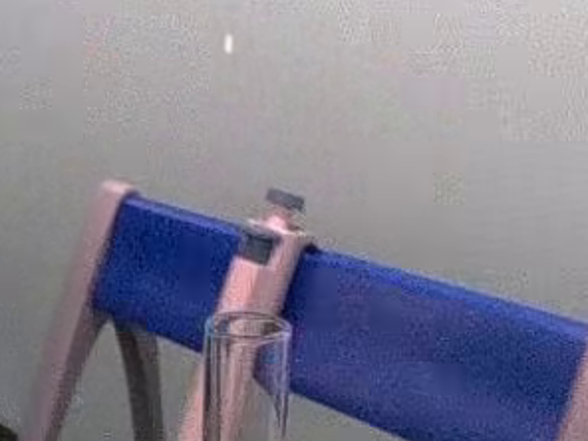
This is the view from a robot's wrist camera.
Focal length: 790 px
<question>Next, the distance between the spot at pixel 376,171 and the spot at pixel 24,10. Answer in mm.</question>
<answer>Best guess: 338 mm.</answer>
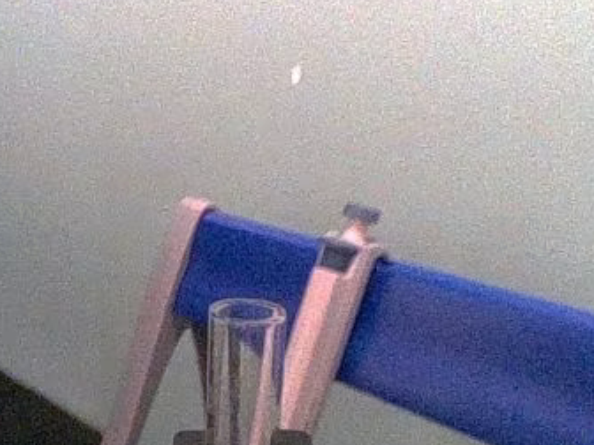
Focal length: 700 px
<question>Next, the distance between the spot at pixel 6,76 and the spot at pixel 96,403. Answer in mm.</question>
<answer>Best guess: 360 mm.</answer>
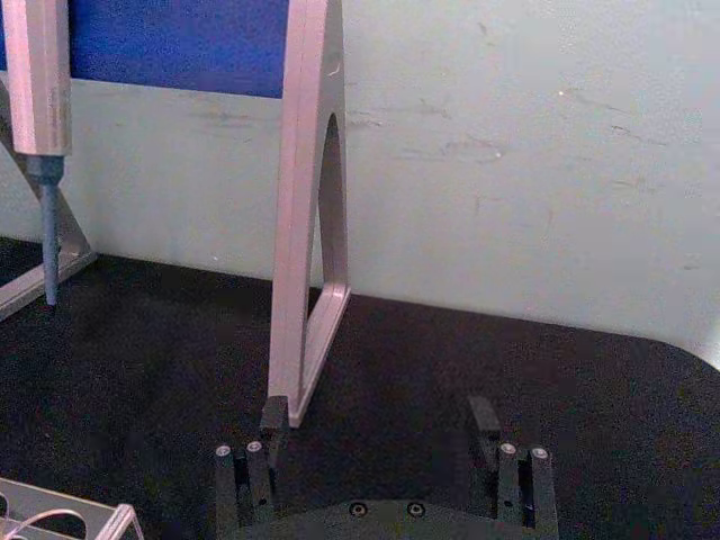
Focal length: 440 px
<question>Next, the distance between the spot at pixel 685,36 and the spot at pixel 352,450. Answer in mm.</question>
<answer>Best guess: 367 mm.</answer>
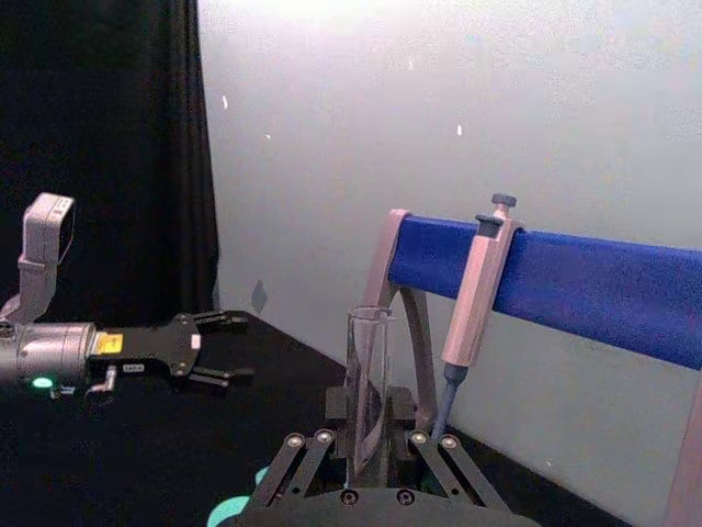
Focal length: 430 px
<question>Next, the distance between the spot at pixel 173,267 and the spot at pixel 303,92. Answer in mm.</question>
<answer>Best guess: 562 mm.</answer>
